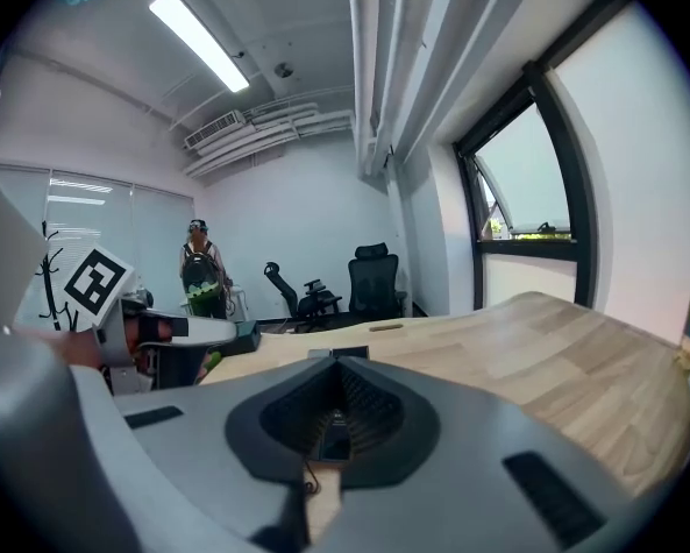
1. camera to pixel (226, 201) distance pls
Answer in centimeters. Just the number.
238.5
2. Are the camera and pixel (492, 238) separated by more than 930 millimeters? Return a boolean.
true
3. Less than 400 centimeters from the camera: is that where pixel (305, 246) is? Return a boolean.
true
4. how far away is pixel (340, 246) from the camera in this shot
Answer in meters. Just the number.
2.394
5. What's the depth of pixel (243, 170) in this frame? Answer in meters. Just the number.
2.313
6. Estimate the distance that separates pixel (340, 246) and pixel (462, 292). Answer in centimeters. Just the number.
159.7
